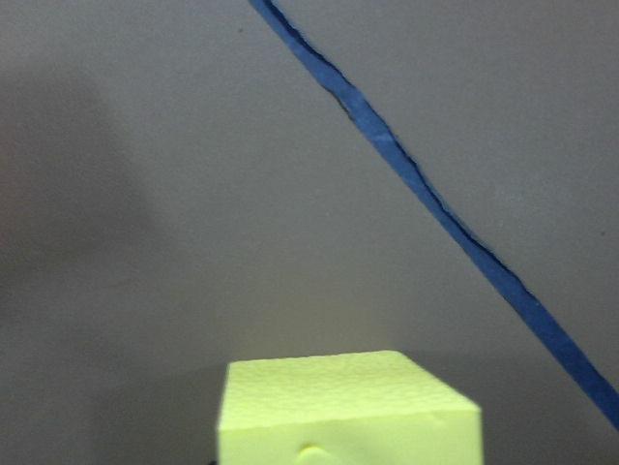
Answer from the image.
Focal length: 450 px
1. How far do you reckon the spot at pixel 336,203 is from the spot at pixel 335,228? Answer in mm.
9 millimetres
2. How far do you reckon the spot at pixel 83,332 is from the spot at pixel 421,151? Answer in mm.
134 millimetres
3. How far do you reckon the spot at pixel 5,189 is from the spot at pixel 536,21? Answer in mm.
203 millimetres
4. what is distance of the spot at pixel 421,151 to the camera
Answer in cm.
16.7 centimetres
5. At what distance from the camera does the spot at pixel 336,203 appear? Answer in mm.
162 millimetres
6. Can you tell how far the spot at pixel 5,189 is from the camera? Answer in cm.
14.8 centimetres
